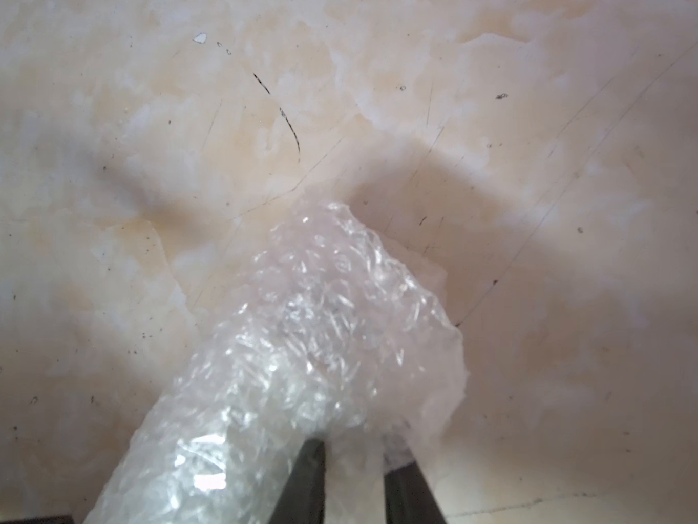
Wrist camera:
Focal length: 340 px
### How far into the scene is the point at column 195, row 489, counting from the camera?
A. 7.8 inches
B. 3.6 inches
B

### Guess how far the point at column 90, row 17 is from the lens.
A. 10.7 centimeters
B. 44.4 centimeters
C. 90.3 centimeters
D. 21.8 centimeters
D

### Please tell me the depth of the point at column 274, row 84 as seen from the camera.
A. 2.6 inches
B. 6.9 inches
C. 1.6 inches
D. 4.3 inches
B

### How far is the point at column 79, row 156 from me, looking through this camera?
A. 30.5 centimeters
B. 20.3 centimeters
B

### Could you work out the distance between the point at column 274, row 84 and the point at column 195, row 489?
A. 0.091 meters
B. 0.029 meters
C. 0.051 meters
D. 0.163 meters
D

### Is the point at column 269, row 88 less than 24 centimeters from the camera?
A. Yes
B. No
A

